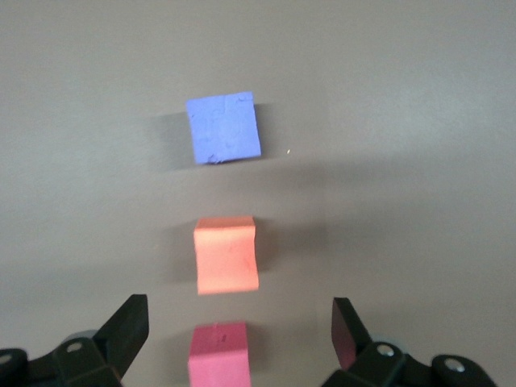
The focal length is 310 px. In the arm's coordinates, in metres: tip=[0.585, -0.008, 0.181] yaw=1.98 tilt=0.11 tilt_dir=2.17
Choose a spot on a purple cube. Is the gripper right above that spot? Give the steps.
Purple cube: pixel (222, 120)
Going straight down, the gripper lands at: (235, 252)
Gap right in the picture ≈ -0.008 m
Gap up in the picture ≈ 0.125 m
Picture right, in the arm's axes = (cos(yaw), sin(yaw)) = (cos(1.98), sin(1.98)) = (-0.398, 0.917)
Picture up, in the arm's axes = (-sin(yaw), cos(yaw)) = (-0.917, -0.398)
Move = gap right · picture right + gap up · picture up = -0.008 · (-0.398, 0.917) + 0.125 · (-0.917, -0.398) = (-0.111, -0.057) m
Goal = tip + move = (0.585, -0.008) + (-0.111, -0.057) = (0.474, -0.065) m
Length of the move = √((-0.111)² + (-0.057)²) = 0.125 m
Lined up (within 0.02 m)? 0.125 ≥ 0.02, so no
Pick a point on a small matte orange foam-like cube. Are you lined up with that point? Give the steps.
Small matte orange foam-like cube: pixel (224, 239)
Going straight down, the gripper lands at: (235, 252)
Gap right in the picture ≈ -0.010 m
Gap up in the picture ≈ 0.013 m
Picture right, in the arm's axes = (cos(yaw), sin(yaw)) = (cos(1.98), sin(1.98)) = (-0.398, 0.917)
Picture up, in the arm's axes = (-sin(yaw), cos(yaw)) = (-0.917, -0.398)
Move = gap right · picture right + gap up · picture up = -0.010 · (-0.398, 0.917) + 0.013 · (-0.917, -0.398) = (-0.008, -0.014) m
Goal = tip + move = (0.585, -0.008) + (-0.008, -0.014) = (0.577, -0.022) m
Length of the move = √((-0.008)² + (-0.014)²) = 0.016 m
Lined up (within 0.02 m)? 0.016 < 0.02, so yes
